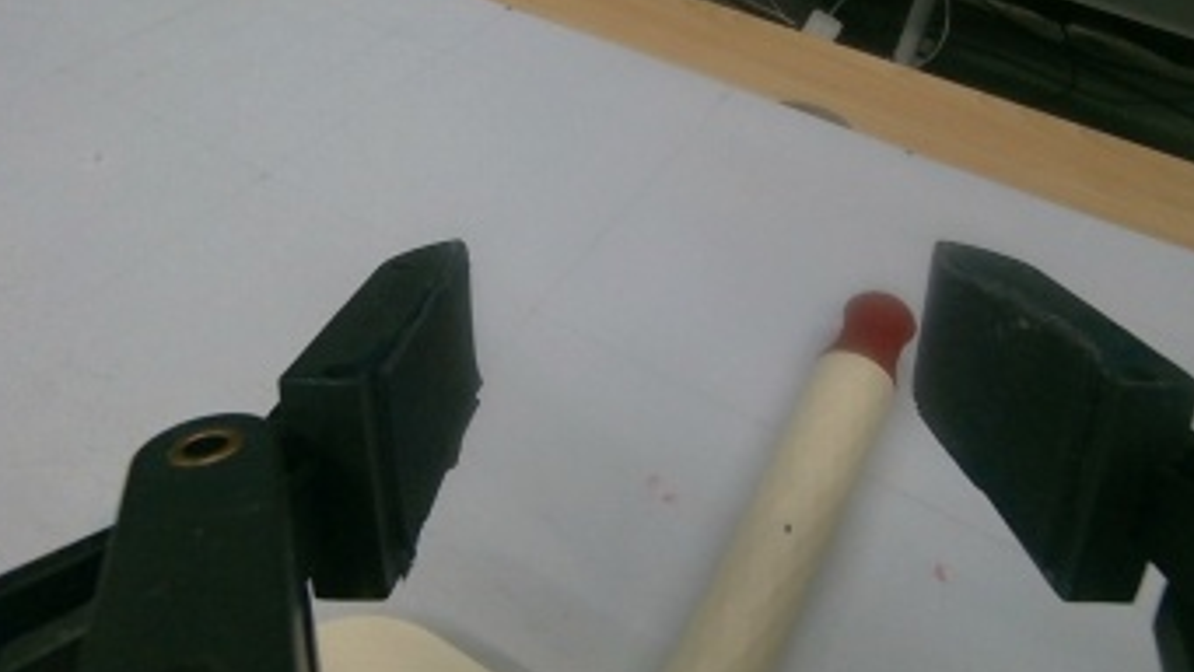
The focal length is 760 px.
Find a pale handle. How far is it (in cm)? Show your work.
Location: (789, 502)
Endpoints: (761, 487), (840, 526)
Size in the image = sqrt((840 - 761)**2 + (526 - 487)**2) = 88 px
Physical size ~ 2.1 cm
Depth = focal length * physical size / size in the image = 760 * 2.1 / 88 = 18.1 cm
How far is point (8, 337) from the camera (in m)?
0.22
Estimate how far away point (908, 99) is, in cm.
36.8
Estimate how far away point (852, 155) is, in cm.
30.4
